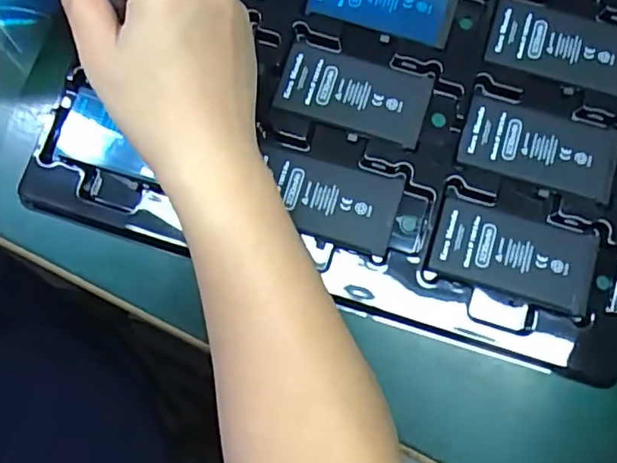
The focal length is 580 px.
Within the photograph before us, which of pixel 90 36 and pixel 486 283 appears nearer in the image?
pixel 90 36

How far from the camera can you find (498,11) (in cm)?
32.1

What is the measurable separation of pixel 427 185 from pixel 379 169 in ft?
0.10

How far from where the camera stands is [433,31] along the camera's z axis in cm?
32.4

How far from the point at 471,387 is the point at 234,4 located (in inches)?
8.75

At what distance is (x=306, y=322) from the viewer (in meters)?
0.26

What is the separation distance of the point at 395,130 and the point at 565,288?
0.408ft

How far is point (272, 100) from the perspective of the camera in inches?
12.88

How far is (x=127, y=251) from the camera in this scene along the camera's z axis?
0.33 metres

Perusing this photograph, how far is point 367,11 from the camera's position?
1.087 ft

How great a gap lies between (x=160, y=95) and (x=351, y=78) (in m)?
0.12

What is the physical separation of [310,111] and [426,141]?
0.223 ft

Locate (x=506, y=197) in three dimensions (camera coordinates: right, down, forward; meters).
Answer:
(0.108, -0.019, 0.311)

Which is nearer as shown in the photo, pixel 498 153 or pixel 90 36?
pixel 90 36

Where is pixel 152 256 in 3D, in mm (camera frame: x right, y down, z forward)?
(-85, 13, 328)

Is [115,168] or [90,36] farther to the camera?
[115,168]

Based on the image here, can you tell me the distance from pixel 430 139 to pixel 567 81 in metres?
0.09

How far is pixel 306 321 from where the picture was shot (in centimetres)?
25.6

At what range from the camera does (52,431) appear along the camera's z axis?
0.817ft

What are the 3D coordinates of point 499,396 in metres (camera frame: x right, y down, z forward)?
(0.099, 0.085, 0.301)

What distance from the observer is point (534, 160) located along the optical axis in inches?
12.26
